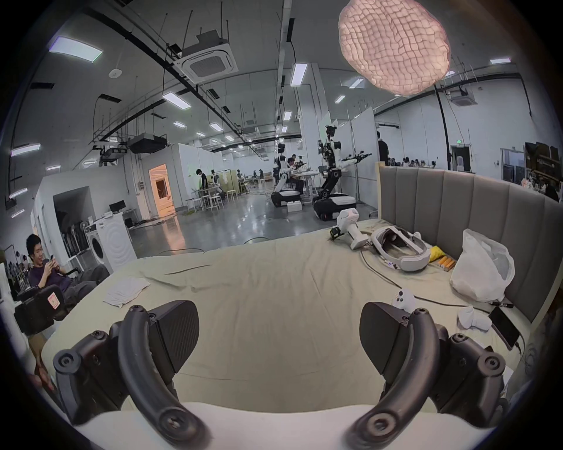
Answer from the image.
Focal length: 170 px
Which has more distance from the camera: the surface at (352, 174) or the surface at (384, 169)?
It's the surface at (352, 174).
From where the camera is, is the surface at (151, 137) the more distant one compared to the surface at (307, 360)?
yep
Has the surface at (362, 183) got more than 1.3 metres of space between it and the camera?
yep
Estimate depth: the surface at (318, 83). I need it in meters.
The depth is 4.50 metres.
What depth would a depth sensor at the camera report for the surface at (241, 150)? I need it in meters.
I'd estimate 6.39 metres.
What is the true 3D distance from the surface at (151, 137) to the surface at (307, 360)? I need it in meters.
I'd say 7.43 metres.
